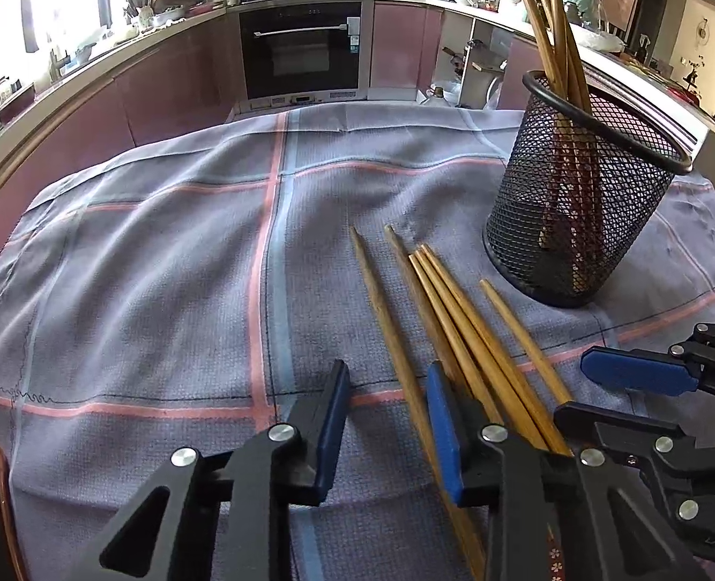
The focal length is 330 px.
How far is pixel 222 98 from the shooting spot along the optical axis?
1594 mm

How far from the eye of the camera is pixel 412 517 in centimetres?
9.4

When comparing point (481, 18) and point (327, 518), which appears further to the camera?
point (481, 18)

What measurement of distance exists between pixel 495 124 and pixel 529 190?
0.185 meters

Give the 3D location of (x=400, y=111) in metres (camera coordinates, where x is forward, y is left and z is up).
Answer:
(0.263, -0.035, 0.161)

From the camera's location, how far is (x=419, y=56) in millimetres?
1737

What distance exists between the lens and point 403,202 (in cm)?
18.9

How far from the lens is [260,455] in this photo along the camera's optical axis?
6.9 centimetres

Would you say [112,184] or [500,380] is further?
[112,184]

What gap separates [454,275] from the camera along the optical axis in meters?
0.158

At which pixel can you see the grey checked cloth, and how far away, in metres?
(170, 285), 0.149 metres

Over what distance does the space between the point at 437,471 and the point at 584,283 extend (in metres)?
0.113

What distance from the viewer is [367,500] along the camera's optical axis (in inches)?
3.84

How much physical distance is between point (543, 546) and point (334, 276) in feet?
0.443

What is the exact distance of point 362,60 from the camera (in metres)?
1.747

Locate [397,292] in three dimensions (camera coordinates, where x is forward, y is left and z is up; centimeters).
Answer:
(15.1, -1.9, -0.1)

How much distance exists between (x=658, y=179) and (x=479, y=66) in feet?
5.146

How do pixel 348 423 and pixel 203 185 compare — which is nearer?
pixel 348 423
